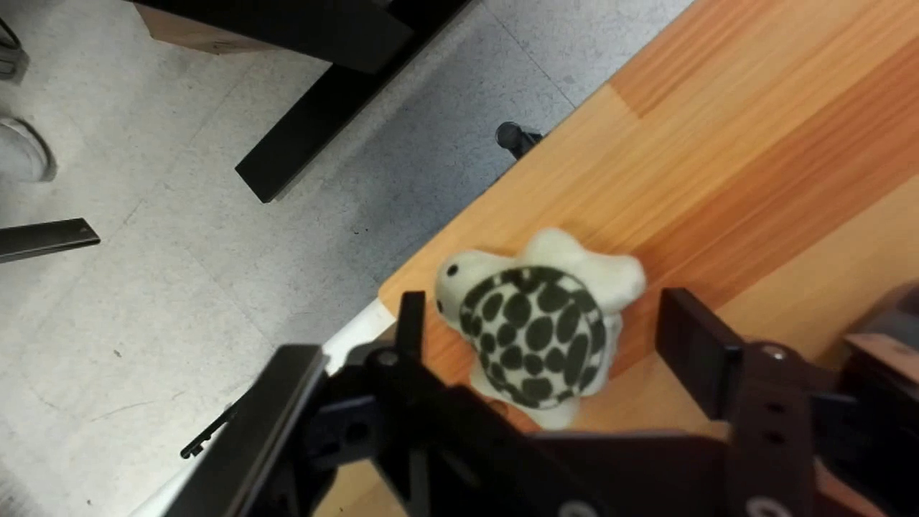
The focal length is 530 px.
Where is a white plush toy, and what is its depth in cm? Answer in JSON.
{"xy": [534, 306], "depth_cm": 14.6}
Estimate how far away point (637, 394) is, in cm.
18.1
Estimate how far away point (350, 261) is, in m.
0.82
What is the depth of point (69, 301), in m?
0.98
